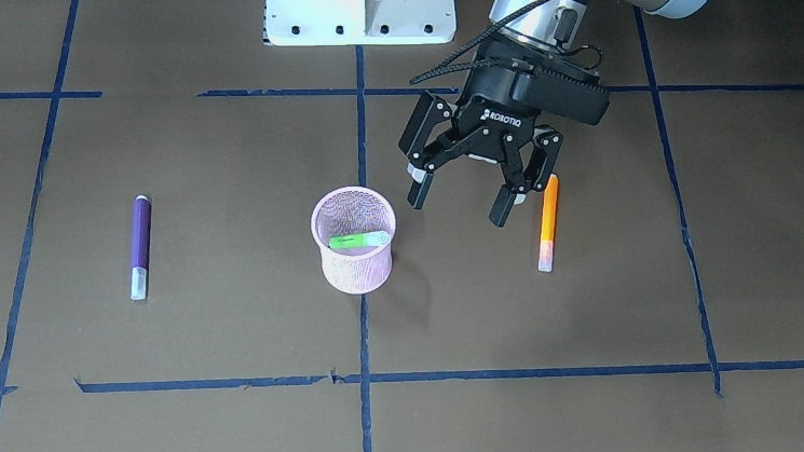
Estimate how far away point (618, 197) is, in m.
0.952
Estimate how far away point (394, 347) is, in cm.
84.5
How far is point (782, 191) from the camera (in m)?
0.962
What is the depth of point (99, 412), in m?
0.808
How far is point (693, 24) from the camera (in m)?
1.068
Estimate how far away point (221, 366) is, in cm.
83.4
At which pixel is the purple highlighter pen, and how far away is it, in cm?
(141, 205), 90.2 cm
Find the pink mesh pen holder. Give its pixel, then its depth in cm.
(352, 224), 89.6 cm
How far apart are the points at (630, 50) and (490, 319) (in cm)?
46.9
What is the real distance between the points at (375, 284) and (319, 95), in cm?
28.6
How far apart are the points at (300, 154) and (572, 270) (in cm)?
37.1
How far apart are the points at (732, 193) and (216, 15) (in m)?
0.734
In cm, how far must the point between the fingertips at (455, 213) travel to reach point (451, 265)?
18.2
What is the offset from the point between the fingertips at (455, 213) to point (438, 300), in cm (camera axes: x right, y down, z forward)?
-1.2, 8.6, 16.4
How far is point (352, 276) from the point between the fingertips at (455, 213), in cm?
18.6
